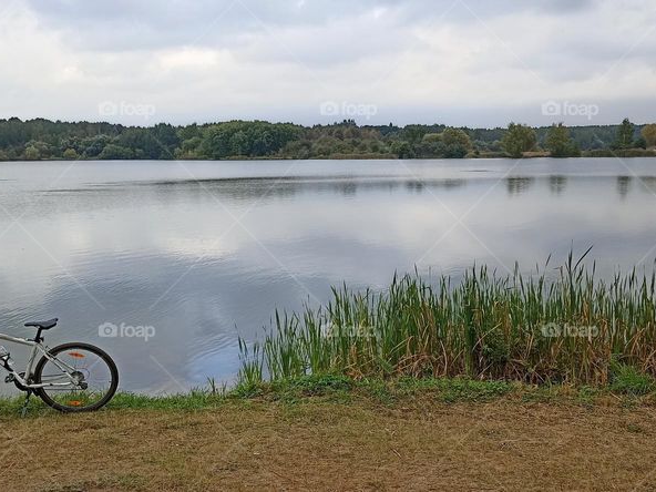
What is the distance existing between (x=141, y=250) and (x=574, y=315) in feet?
43.2

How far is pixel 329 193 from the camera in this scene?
122 ft

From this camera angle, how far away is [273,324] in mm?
10952

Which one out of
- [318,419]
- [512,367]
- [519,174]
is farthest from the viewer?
[519,174]

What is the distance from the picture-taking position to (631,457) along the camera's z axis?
4.64m

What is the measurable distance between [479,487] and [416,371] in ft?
9.46

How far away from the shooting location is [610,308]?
759cm

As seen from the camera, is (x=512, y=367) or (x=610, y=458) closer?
(x=610, y=458)

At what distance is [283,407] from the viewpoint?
5.81 m

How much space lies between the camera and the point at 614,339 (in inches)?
283

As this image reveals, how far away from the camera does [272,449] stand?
485 centimetres

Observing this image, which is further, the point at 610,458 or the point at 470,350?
the point at 470,350

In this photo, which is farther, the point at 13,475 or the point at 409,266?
the point at 409,266

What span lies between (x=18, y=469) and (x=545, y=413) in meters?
3.76

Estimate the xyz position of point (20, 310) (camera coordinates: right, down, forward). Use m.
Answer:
(-5.01, 1.06, 11.81)

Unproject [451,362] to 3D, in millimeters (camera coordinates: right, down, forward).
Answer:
(1222, 1157, 7178)

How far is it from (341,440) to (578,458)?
1553 mm

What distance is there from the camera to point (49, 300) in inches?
493

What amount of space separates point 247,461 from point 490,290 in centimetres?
445

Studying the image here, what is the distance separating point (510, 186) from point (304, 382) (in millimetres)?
35304

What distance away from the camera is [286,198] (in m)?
33.9

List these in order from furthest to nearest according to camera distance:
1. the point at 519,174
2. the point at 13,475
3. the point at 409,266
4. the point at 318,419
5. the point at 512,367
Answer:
the point at 519,174 → the point at 409,266 → the point at 512,367 → the point at 318,419 → the point at 13,475

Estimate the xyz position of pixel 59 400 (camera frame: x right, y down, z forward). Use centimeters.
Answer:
(-224, 129, 604)
